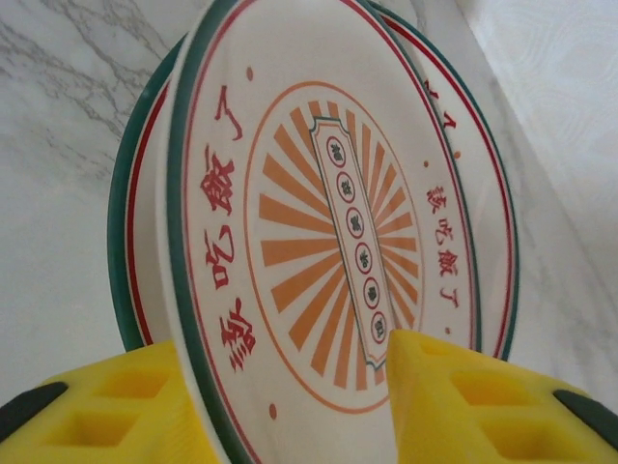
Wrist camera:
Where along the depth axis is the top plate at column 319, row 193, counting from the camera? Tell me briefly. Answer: Maybe 14.5cm.
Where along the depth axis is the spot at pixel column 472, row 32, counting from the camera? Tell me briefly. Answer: Maybe 25.9cm.
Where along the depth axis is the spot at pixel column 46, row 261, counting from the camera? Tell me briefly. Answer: Maybe 11.2cm.
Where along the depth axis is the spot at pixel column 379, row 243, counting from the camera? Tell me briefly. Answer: Maybe 16.6cm.
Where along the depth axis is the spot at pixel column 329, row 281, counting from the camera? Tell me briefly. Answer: Maybe 14.3cm.
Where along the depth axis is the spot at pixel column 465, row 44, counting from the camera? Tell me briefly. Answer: Maybe 25.3cm.
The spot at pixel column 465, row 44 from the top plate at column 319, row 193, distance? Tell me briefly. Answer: ~18.5cm
